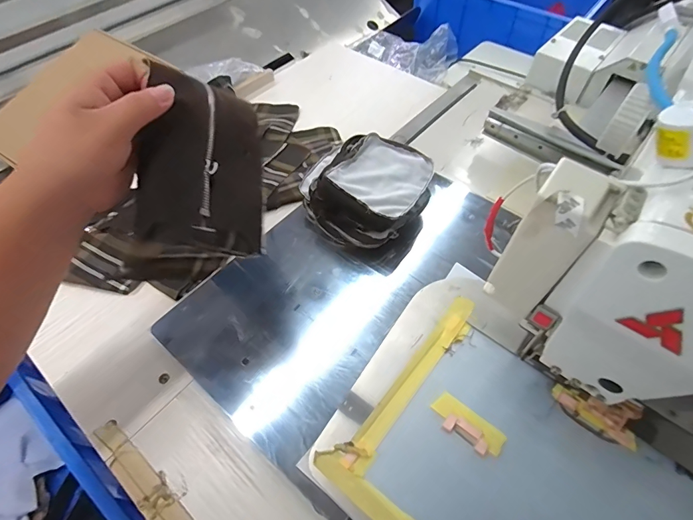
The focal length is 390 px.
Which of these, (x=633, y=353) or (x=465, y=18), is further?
(x=465, y=18)

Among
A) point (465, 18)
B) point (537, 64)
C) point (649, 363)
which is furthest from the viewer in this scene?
point (465, 18)

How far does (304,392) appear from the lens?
16.76 inches

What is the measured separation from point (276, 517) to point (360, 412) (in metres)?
0.125

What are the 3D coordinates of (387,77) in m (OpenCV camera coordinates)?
(0.083, -0.369, 0.783)

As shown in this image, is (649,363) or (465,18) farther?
(465,18)

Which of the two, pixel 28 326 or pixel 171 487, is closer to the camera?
pixel 28 326

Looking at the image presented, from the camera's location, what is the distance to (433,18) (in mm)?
1193

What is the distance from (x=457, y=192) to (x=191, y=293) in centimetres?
41.8

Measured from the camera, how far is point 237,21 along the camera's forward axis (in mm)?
1049

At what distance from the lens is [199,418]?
16.65 inches

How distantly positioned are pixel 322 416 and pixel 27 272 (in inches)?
11.65

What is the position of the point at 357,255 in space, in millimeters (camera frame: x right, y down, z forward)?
(16, -7, 551)

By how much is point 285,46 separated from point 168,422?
3.303 feet

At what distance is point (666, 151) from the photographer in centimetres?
25.2

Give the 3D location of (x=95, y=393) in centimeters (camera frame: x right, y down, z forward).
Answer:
(-28.6, 15.2, 44.1)

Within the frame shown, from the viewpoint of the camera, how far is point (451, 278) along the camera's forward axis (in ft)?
1.663

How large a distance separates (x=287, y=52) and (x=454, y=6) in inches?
19.80

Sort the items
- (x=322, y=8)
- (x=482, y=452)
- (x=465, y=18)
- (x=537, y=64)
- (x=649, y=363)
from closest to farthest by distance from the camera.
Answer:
1. (x=649, y=363)
2. (x=482, y=452)
3. (x=537, y=64)
4. (x=465, y=18)
5. (x=322, y=8)

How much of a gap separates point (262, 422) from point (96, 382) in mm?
205

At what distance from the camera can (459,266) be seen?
20.29 inches

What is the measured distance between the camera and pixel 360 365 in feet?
1.440

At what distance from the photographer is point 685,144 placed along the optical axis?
9.48 inches
